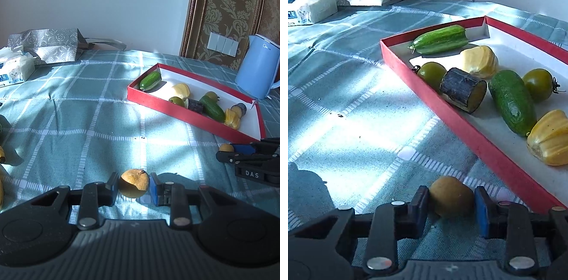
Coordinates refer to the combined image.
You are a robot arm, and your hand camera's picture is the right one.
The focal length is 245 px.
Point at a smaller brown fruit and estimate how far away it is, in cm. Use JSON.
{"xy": [452, 200], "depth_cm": 13.0}
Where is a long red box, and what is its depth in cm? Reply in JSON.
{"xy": [469, 138], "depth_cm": 19.2}
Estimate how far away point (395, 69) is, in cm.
28.2
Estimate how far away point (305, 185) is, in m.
0.174
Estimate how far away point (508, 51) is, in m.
0.339
